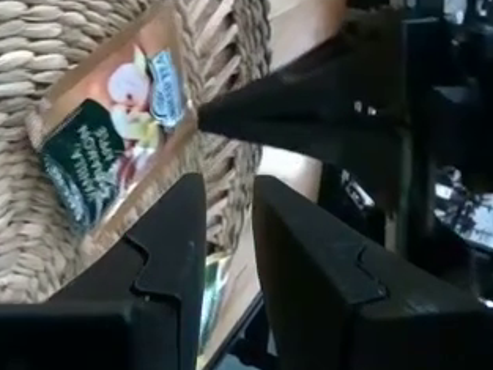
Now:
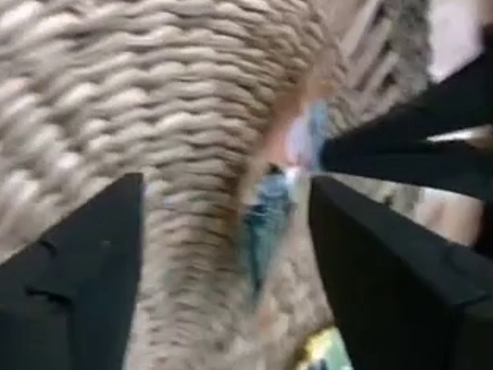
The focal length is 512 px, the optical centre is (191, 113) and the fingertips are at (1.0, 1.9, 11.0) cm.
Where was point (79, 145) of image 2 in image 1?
out of view
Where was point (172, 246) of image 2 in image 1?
[11, 177]
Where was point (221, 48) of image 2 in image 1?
out of view
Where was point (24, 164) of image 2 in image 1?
out of view
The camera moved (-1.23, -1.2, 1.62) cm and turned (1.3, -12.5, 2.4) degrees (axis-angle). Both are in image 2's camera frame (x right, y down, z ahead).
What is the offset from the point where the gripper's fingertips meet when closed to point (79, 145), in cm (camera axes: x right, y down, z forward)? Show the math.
Match in image 1: out of view, so can't triangulate
Depth ≈ 10.7 cm
Right of the camera = (x − centre x) × depth ÷ focal length = (79 − 191) × 10.7 ÷ 512 = -2.3 cm
Down from the camera = (y − centre y) × depth ÷ focal length = (145 − 113) × 10.7 ÷ 512 = 0.7 cm
Offset = (right, down, depth) − fingertips = (-2.3, 0.7, 10.7) − (1.0, 1.9, 11.0) = (-3.3, -1.2, -0.3) cm
Between the fingers? maybe
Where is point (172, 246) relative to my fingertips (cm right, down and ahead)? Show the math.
Match in image 1: (11, 177)
Lens distortion: small
With the camera's turn undone = (11, 177) rotated by (-1.3, 12.5, -2.4) degrees = (132, 190)
Disparity in y = 190 − 246 = -56 px
Pixels from centre = 190 − 113 = 77 px
Depth = (focal length × move down − pixels from centre × move ahead) ÷ disparity = (512 × (-1.2) − 77 × 1.62) ÷ (-56) = (-614.4 − 124.74) ÷ (-56) = -739.14 ÷ (-56) = 13.2 cm
Right of the camera = (x − centre x) × depth ÷ focal length = (172 − 191) × 13.2 ÷ 512 = -0.5 cm
Down from the camera = (y − centre y) × depth ÷ focal length = (246 − 113) × 13.2 ÷ 512 = 3.4 cm
Offset = (right, down, depth) − fingertips = (-0.5, 3.4, 13.2) − (1.0, 1.9, 11.0) = (-1.5, 1.5, 2.2) cm
Between the fingers? no
